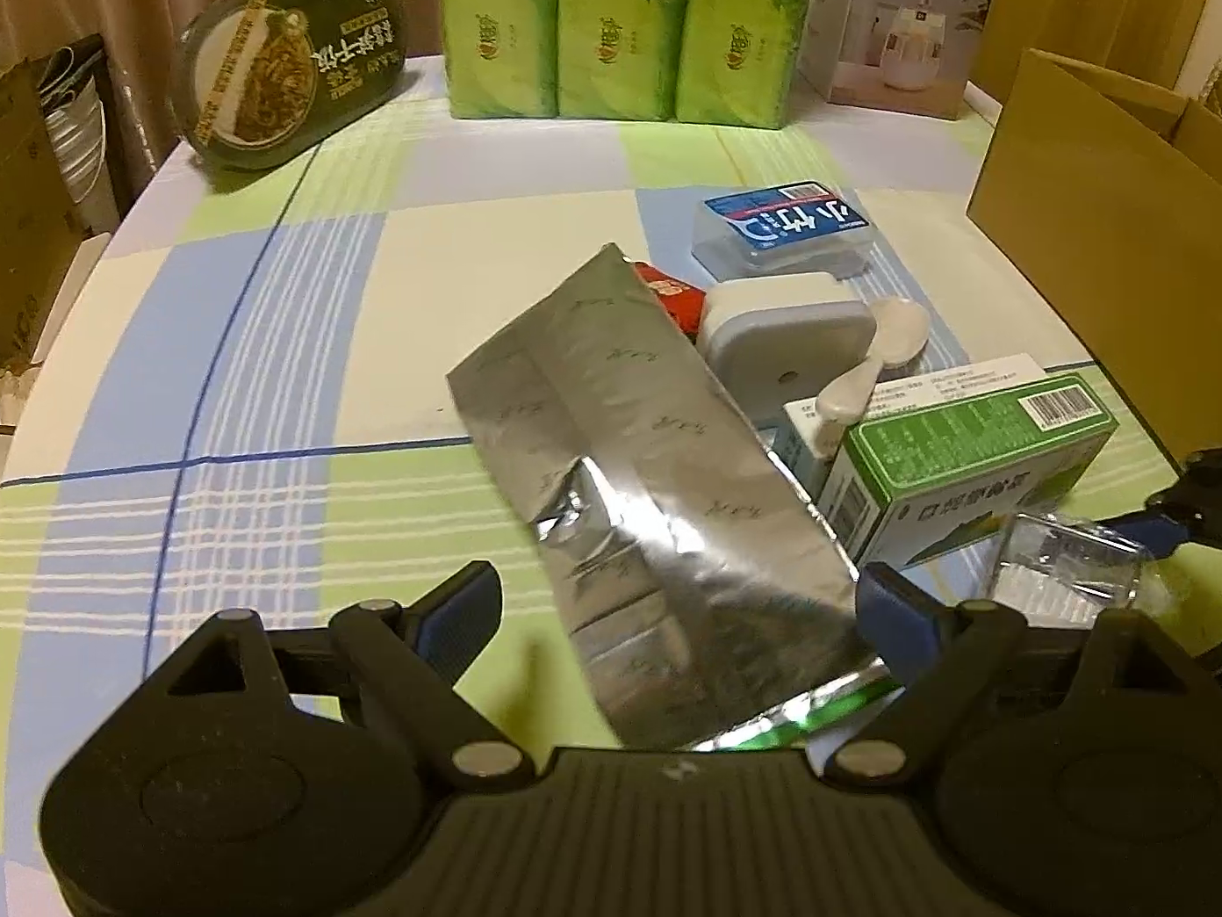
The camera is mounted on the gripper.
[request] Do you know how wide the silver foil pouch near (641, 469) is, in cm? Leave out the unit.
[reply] 7.0
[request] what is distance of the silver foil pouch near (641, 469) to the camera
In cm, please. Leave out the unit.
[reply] 18.0
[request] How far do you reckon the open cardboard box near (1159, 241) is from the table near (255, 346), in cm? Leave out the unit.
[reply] 43.6
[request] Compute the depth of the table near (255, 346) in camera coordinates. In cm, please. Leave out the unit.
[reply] 25.6
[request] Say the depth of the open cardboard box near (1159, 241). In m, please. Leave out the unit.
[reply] 0.254
